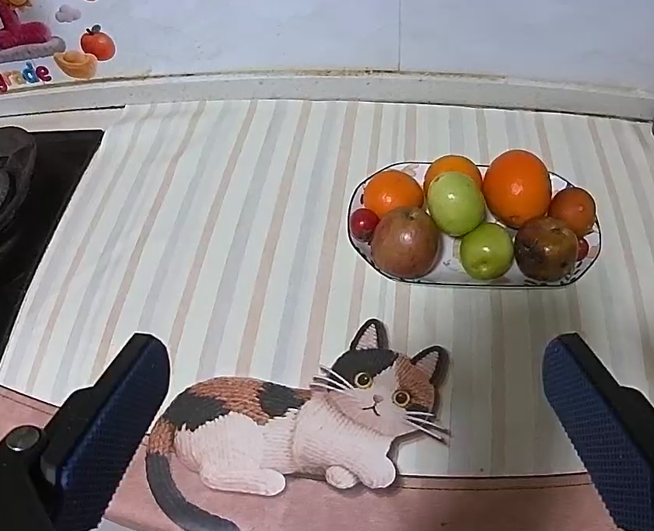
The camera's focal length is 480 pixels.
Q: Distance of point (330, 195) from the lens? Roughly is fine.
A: about 55 centimetres
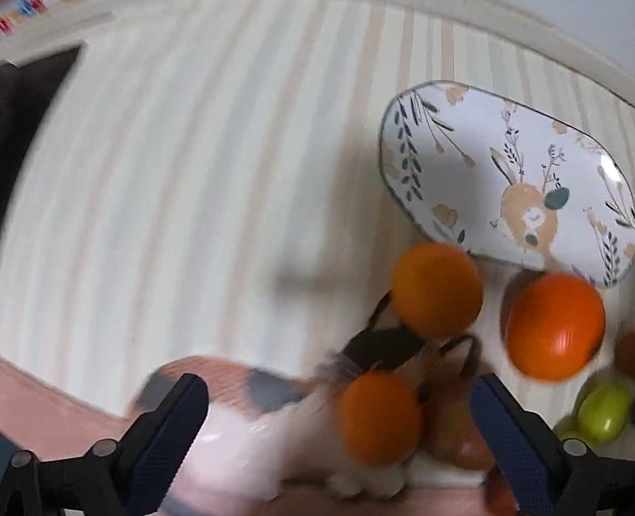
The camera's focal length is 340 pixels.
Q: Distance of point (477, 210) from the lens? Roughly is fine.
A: about 25 centimetres
